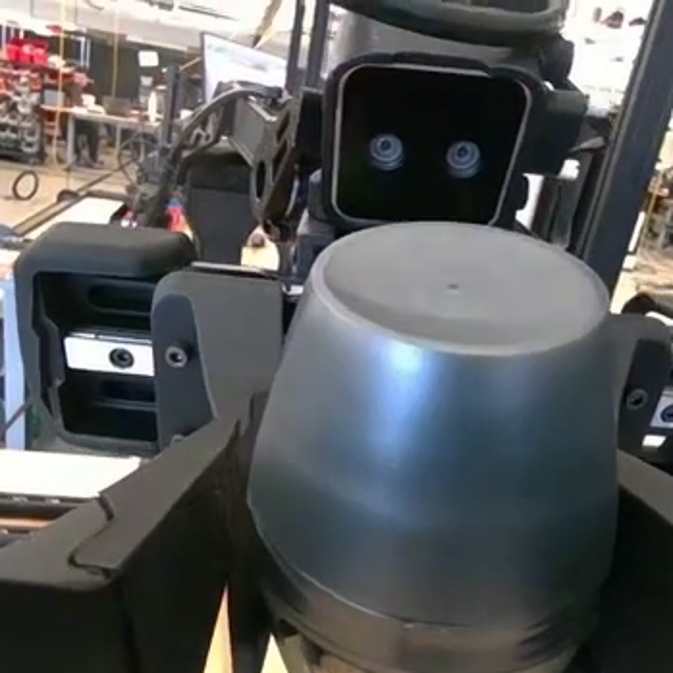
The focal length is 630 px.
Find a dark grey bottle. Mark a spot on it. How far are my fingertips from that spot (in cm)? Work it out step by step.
Where the fingertips would meet: at (395, 462), depth ~ 11.0 cm
Dark grey bottle: at (434, 483), depth ~ 6.4 cm
Ahead = object depth - fingertip depth = 6.4 - 11.0 = -4.6 cm
Right of the fingertips ~ 0.0 cm
Down from the fingertips ~ -0.6 cm
Distance = sqrt(ahead**2 + right**2 + down**2) = sqrt((-4.6)**2 + 0.0**2 + (-0.6)**2) = 4.6 cm
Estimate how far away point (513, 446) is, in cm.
6.4
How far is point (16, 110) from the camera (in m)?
4.78
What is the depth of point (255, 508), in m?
0.08
